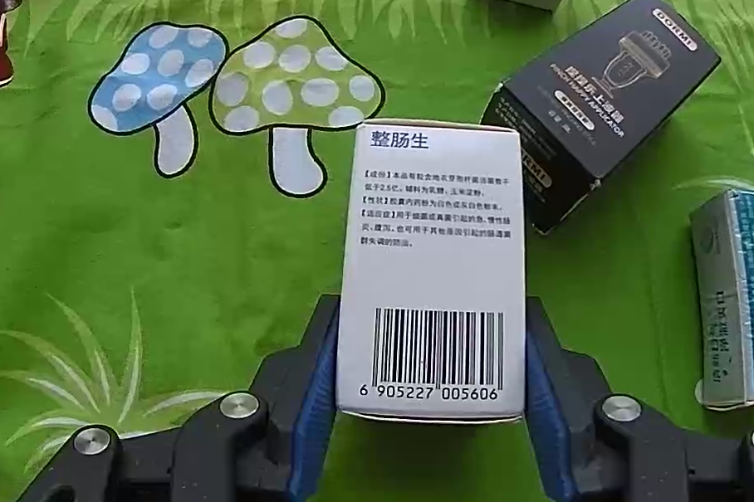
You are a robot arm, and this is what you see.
1. Along the viewing direction, how far away is the white medicine carton at column 433, row 251?
It's roughly 0.109 meters from the lens.
2. What's the grasp width for the white medicine carton at column 433, row 251?
I'd estimate 0.038 meters.
